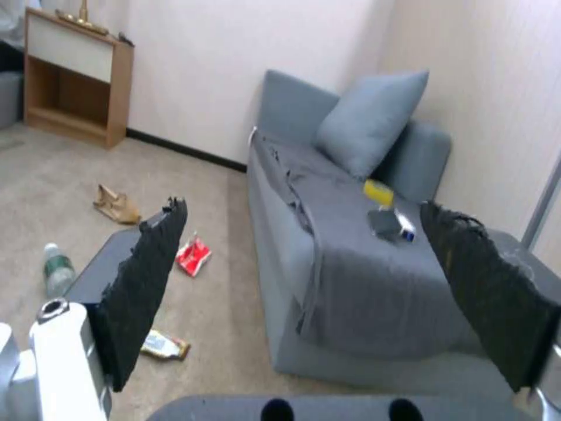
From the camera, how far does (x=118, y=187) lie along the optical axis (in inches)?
50.12

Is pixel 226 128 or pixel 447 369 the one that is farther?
pixel 226 128

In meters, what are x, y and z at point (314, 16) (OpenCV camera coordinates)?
(0.217, -0.981, 1.901)

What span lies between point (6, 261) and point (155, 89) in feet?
4.337

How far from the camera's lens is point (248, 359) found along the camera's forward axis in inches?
29.20

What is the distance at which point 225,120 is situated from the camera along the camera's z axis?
197.4cm

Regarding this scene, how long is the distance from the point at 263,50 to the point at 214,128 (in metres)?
0.514

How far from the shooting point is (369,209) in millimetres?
951

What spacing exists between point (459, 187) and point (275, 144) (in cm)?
82.2

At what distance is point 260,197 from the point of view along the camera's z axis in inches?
45.49

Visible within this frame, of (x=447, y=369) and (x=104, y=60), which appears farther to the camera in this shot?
(x=104, y=60)

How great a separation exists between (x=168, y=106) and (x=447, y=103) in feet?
5.394

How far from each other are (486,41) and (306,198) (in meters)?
1.039

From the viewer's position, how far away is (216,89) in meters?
1.916

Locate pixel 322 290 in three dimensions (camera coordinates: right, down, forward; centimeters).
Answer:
(8.5, 12.3, 59.5)

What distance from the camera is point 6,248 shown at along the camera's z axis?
0.770m

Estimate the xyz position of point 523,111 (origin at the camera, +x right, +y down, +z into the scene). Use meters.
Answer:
(0.855, -0.265, 1.001)

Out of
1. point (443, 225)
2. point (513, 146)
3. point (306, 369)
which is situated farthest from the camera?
point (513, 146)

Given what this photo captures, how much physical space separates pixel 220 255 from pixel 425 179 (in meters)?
0.925

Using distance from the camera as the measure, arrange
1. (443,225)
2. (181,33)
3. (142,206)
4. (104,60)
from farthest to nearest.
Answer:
(181,33) > (104,60) > (142,206) > (443,225)

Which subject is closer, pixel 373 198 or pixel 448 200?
pixel 373 198

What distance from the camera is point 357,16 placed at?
1942 mm

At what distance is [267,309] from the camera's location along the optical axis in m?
0.852
